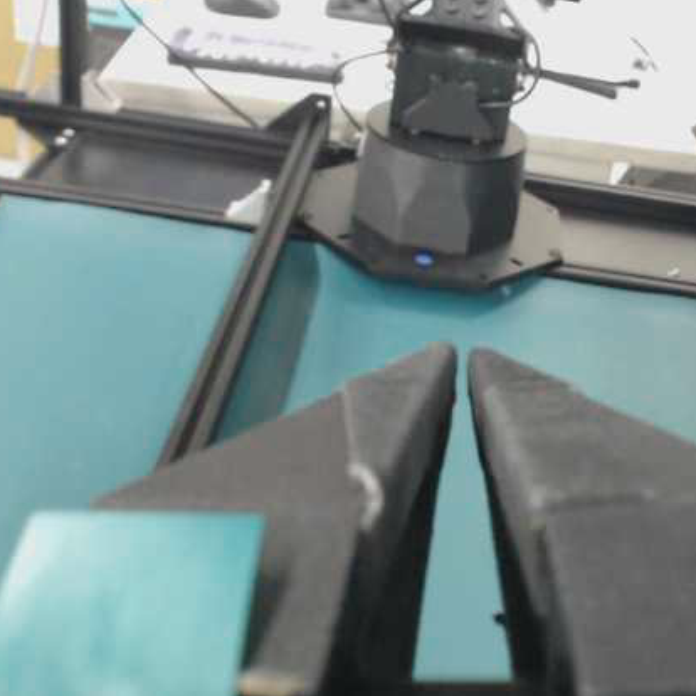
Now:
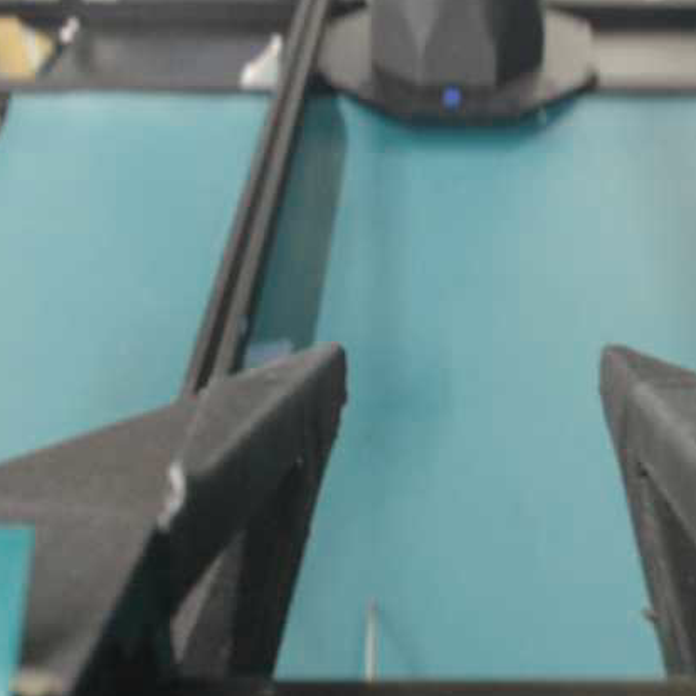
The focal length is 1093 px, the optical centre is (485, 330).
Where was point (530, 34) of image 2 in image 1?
[505, 211]
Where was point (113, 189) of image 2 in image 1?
[89, 301]
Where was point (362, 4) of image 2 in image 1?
[351, 155]
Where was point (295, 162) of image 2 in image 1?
[267, 300]
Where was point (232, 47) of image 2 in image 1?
[220, 178]
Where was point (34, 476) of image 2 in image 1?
on the gripper
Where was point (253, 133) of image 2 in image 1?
[230, 266]
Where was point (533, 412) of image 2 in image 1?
[465, 579]
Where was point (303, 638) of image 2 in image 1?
out of view
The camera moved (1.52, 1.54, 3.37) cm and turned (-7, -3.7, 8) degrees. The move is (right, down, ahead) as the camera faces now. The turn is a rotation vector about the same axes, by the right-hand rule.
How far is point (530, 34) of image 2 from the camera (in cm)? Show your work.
In image 1: (505, 211)
Lens distortion: small
Without the rotation = (505, 211) rotated by (7, 3.7, -8) degrees = (550, 67)
Shift in y = 67 - 34 = 33 px
Pixels from centre = 67 - 330 = -263 px
Depth = (focal length × move down - pixels from centre × move ahead) / shift = (1093 × 1.54 - (-263) × 3.37) / 33 = (1683.22 - (-886.31)) / 33 = 2569.53 / 33 = 77.9 cm
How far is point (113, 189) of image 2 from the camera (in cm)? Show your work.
In image 1: (89, 301)
Lens distortion: small
Without the rotation = (89, 301) rotated by (7, 3.7, -8) degrees = (155, 219)
Shift in x = 155 - 113 = 42 px
Pixels from centre = 155 - 485 = -330 px
Depth = (focal length × move right - pixels from centre × move ahead) / shift = (1093 × 1.52 - (-330) × 3.37) / 42 = (1661.36 - (-1112.1)) / 42 = 2773.46 / 42 = 66.0 cm
